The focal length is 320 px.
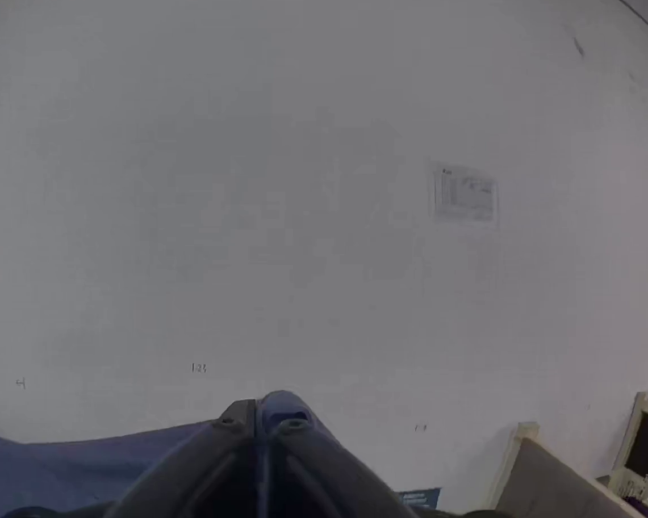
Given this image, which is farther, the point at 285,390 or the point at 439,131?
the point at 439,131

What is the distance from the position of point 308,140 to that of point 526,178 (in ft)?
2.221

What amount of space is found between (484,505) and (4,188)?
1.924m

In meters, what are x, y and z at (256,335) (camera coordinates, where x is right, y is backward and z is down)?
(-0.161, -0.762, 0.188)

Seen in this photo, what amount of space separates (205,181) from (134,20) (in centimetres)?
68.3

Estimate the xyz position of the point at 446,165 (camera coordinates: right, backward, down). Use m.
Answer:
(0.343, -0.842, -0.254)

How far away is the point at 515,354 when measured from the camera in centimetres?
84.0

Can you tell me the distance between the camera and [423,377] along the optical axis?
0.804 metres

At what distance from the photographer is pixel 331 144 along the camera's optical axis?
2.648 feet

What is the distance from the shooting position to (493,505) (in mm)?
741

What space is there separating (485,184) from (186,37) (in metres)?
0.983

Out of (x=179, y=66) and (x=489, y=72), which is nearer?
(x=179, y=66)

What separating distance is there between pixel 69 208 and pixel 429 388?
112.5cm

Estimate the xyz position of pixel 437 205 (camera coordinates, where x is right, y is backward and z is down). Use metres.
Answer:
(0.306, -0.832, -0.142)

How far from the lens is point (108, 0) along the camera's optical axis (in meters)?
0.741

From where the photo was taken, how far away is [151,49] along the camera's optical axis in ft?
2.488

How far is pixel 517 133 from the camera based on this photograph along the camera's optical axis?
881mm

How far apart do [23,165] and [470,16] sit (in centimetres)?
163.2

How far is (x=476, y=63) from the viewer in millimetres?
880

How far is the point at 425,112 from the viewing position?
0.844 metres

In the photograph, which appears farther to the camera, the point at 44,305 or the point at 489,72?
the point at 489,72
